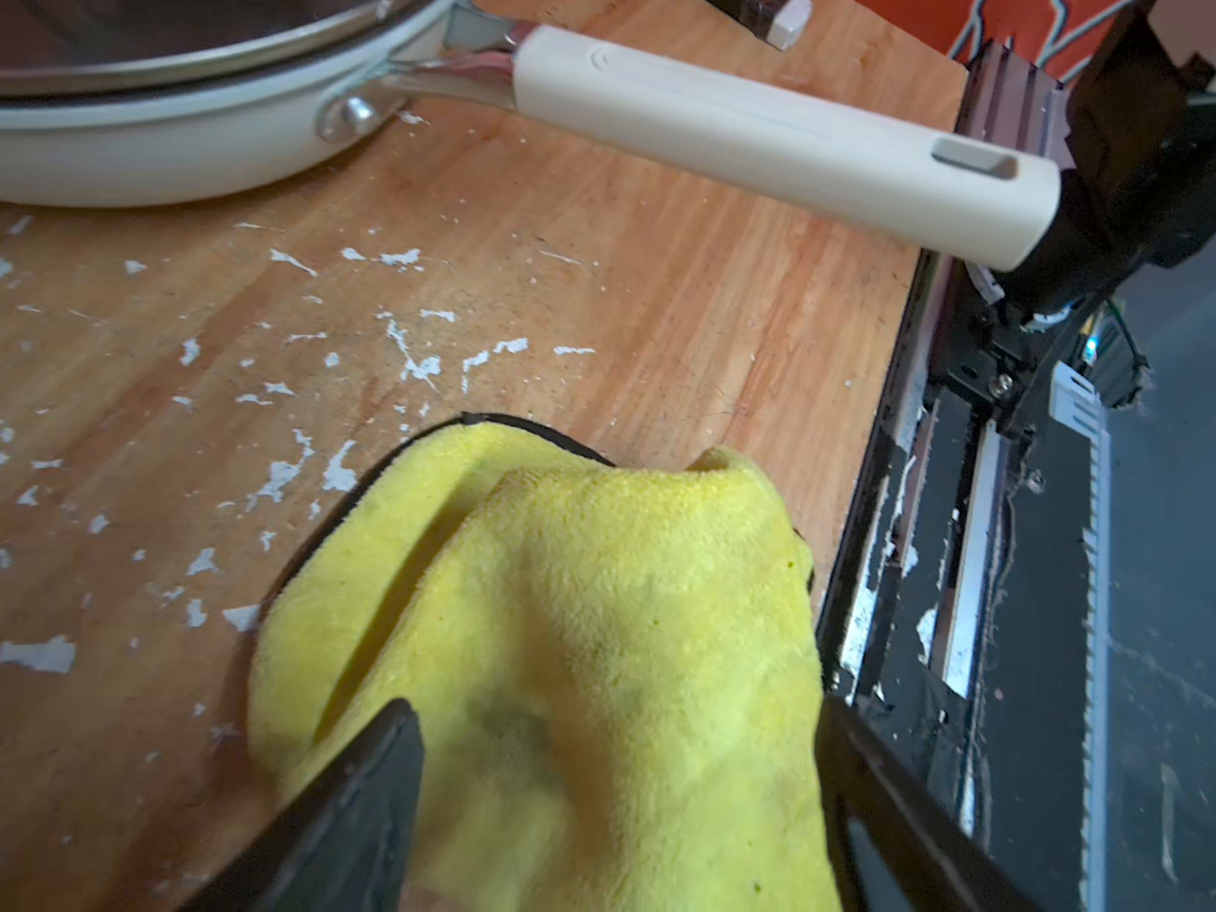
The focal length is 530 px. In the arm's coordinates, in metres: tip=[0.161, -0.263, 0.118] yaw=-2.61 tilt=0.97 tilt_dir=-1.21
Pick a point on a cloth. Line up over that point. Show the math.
Cloth: pixel (576, 603)
Where the gripper would land: (564, 720)
Gap right in the picture ~ 0.001 m
Gap up in the picture ~ 0.027 m
Picture right, in the arm's axes = (cos(yaw), sin(yaw)) = (cos(-2.61), sin(-2.61)) = (-0.862, -0.507)
Picture up, in the arm's axes = (-sin(yaw), cos(yaw)) = (0.507, -0.862)
Move = gap right * picture right + gap up * picture up = 0.001 * (-0.862, -0.507) + 0.027 * (0.507, -0.862) = (0.013, -0.024) m
Target = tip + move = (0.161, -0.263) + (0.013, -0.024) = (0.174, -0.287) m
Distance to move = sqrt(0.013**2 + (-0.024)**2) = 0.027 m
Lined up to begin with (within 0.02 m)? 0.027 >= 0.02, so no
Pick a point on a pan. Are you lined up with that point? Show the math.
Pan: pixel (69, 82)
Where the gripper would land: (564, 720)
Gap right in the picture ~ -0.153 m
Gap up in the picture ~ 0.149 m
Picture right, in the arm's axes = (cos(yaw), sin(yaw)) = (cos(-2.61), sin(-2.61)) = (-0.862, -0.507)
Picture up, in the arm's axes = (-sin(yaw), cos(yaw)) = (0.507, -0.862)
Move = gap right * picture right + gap up * picture up = -0.153 * (-0.862, -0.507) + 0.149 * (0.507, -0.862) = (0.207, -0.051) m
Target = tip + move = (0.161, -0.263) + (0.207, -0.051) = (0.368, -0.314) m
Distance to move = sqrt(0.207**2 + (-0.051)**2) = 0.213 m
Lined up (within 0.02 m)? 0.213 >= 0.02, so no
